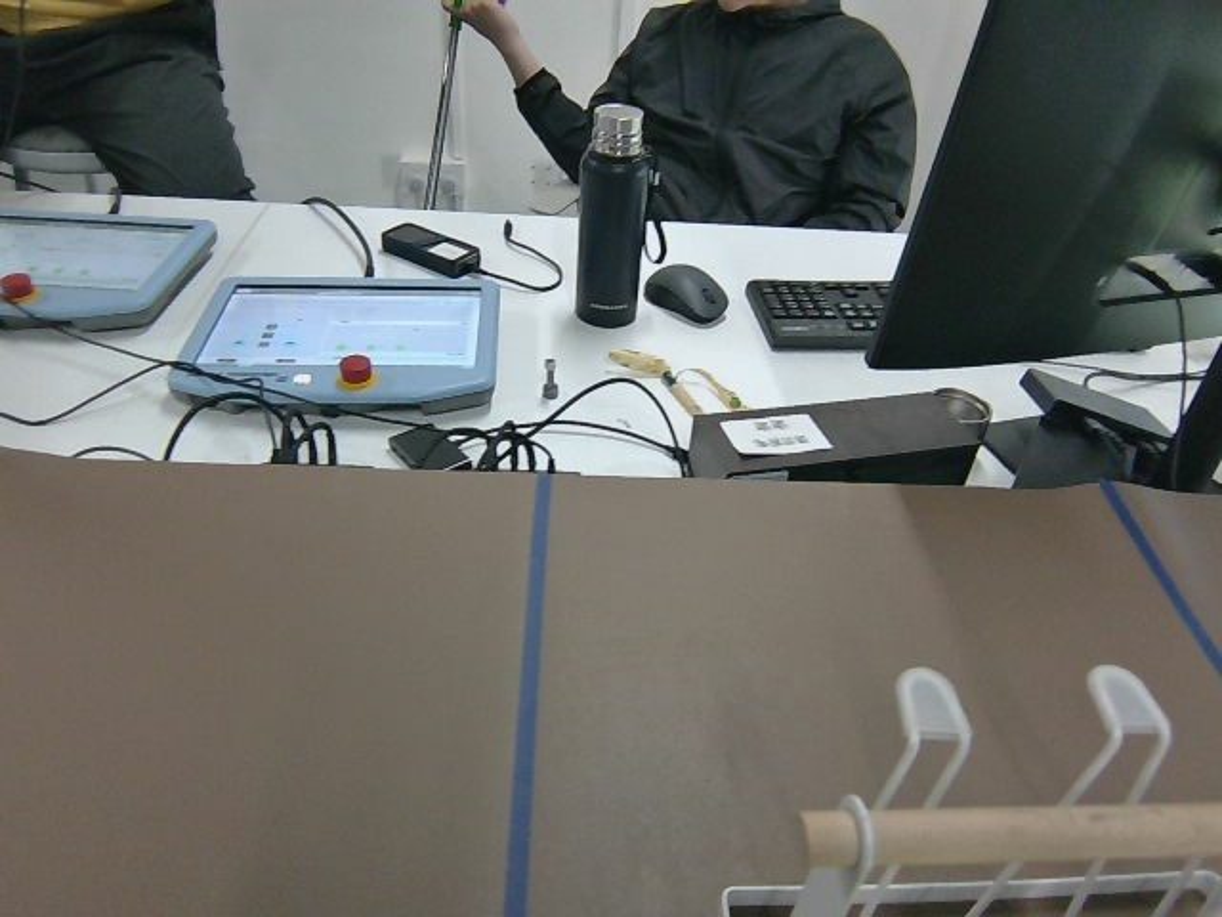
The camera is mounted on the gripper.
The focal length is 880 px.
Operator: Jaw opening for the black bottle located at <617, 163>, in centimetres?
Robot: 6.5 cm
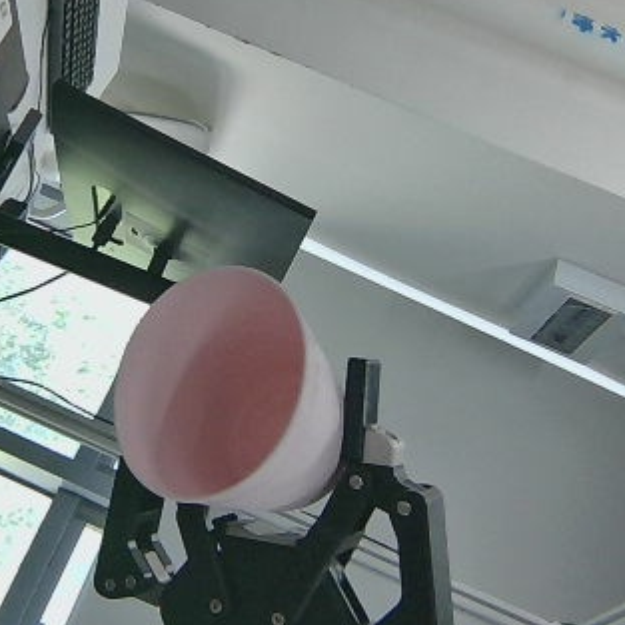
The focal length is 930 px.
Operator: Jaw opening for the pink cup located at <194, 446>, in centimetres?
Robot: 9.3 cm
